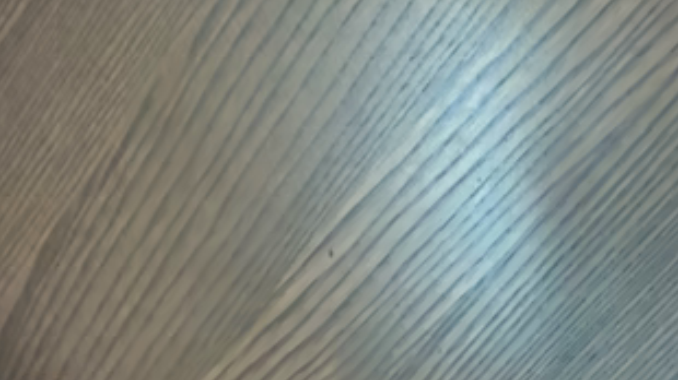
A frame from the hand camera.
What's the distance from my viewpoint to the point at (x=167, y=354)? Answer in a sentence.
The point at (x=167, y=354) has a depth from the camera of 397mm.

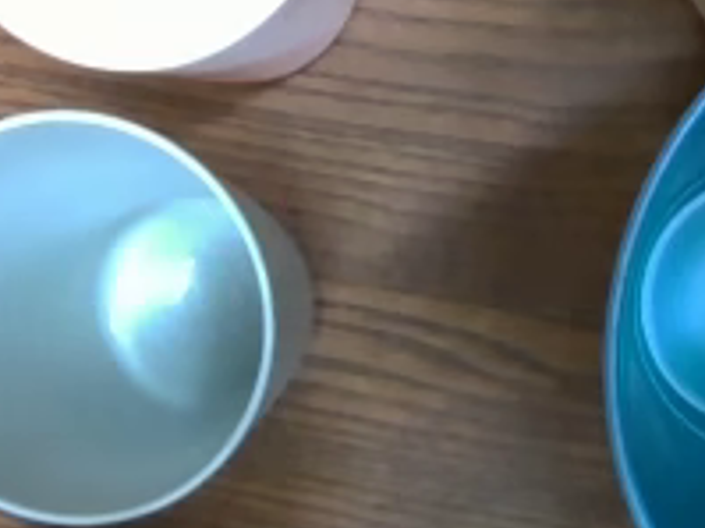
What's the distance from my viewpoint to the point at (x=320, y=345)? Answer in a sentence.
The point at (x=320, y=345) has a depth from the camera of 298mm.

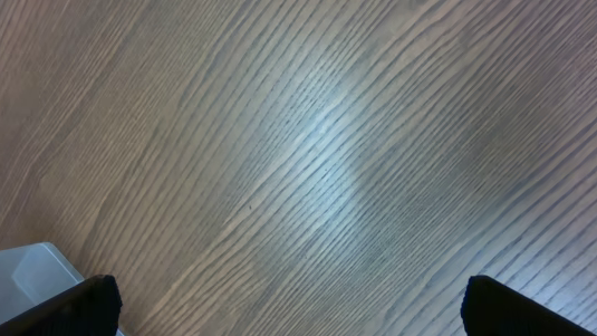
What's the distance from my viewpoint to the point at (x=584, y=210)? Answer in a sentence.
The point at (x=584, y=210) has a depth from the camera of 286mm.

